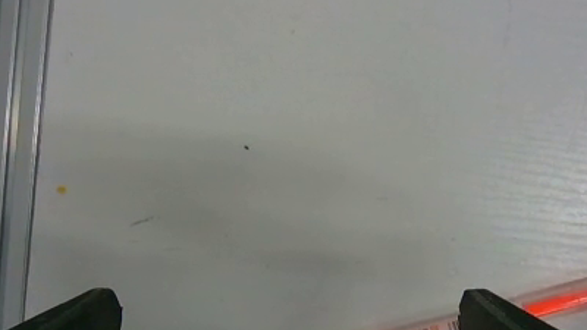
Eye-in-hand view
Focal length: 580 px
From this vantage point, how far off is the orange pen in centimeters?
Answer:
20.3cm.
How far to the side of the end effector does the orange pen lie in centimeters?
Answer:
Right: 10.4cm.
